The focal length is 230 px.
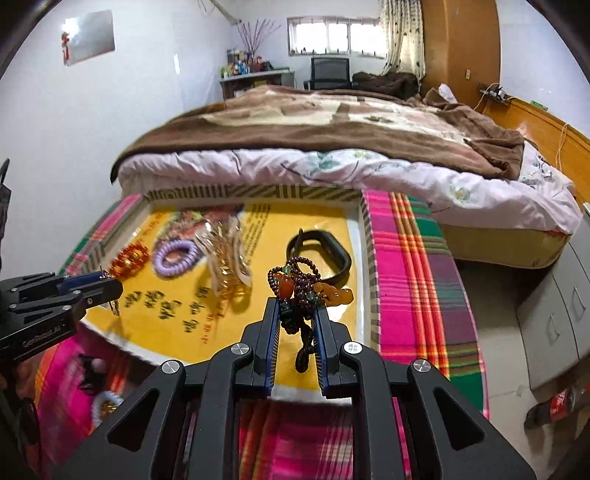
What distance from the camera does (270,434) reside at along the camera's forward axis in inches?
4.62

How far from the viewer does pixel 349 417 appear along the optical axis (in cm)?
12.3

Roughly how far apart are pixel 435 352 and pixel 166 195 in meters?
0.396

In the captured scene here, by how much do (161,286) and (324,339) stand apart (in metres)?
0.197

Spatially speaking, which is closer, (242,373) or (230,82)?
(242,373)

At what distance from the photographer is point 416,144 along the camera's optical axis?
0.648 m

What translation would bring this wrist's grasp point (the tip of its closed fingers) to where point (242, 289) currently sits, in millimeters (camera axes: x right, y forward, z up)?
(-49, 75, -2)

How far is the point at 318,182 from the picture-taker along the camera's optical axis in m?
0.523

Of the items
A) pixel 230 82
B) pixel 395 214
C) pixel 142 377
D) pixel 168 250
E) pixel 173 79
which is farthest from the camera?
pixel 230 82

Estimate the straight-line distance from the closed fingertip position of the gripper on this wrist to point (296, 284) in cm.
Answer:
2.0

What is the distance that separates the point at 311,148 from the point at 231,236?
0.483m

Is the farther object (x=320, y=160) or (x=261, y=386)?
(x=320, y=160)

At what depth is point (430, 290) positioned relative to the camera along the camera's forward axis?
0.192 m

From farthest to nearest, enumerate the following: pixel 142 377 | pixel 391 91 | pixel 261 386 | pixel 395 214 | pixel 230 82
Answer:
pixel 230 82
pixel 391 91
pixel 395 214
pixel 142 377
pixel 261 386

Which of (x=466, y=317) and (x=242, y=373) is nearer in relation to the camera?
(x=242, y=373)

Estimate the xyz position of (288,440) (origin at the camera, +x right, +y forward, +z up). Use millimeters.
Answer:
(-3, 114, -131)

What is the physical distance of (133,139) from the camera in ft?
3.884

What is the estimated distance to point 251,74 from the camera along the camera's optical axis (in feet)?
6.258

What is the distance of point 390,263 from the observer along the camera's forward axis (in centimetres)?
22.0

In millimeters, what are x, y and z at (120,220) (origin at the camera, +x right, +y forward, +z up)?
(-251, 257, 39)

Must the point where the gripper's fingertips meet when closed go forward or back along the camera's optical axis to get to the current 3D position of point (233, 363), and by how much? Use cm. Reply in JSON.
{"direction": "back", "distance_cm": 6.1}

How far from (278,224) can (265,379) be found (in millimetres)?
217

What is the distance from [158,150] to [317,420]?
82.5 centimetres

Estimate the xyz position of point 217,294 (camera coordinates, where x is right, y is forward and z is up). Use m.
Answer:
(-0.064, 0.182, -0.039)

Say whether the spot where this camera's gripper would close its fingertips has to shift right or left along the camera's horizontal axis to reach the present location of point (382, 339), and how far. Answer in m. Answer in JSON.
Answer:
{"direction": "right", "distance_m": 0.072}

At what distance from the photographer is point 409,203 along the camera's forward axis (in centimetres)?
29.5

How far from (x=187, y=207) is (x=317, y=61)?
8.513 feet
